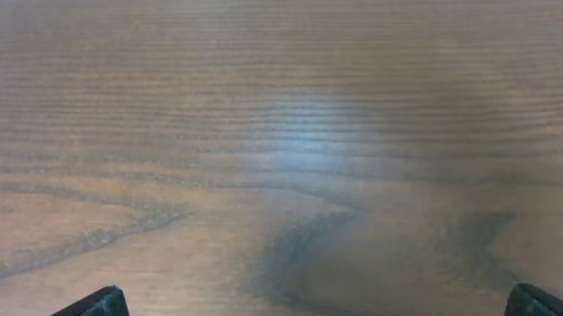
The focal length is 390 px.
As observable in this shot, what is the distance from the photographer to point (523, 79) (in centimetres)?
21.8

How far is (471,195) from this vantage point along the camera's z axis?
7.37 inches

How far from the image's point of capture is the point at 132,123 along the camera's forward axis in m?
0.218

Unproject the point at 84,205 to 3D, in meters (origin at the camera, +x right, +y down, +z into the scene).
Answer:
(-0.095, 0.023, 0.197)

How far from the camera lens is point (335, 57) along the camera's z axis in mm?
232

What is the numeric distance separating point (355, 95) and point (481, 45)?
88 mm

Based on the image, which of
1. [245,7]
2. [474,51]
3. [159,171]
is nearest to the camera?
[159,171]

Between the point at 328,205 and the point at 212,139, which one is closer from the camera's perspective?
the point at 328,205

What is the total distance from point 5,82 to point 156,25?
90 millimetres

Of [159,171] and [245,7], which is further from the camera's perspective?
[245,7]

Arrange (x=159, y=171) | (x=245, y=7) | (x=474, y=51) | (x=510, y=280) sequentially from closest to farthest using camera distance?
(x=510, y=280), (x=159, y=171), (x=474, y=51), (x=245, y=7)

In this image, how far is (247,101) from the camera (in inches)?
8.68

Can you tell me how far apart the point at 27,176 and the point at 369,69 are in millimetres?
191

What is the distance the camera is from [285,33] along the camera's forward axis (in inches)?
9.57

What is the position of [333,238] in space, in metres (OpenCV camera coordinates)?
(0.025, 0.038, 0.182)

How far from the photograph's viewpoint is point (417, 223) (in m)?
0.182

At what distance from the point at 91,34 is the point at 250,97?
0.110 m

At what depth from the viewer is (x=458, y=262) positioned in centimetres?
17.3

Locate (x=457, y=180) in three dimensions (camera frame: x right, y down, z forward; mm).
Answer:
(89, 11, 191)

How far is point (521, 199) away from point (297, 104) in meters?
0.126

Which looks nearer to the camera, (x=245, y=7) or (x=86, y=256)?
(x=86, y=256)

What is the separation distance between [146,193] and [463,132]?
0.168m

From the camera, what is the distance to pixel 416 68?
8.89 inches
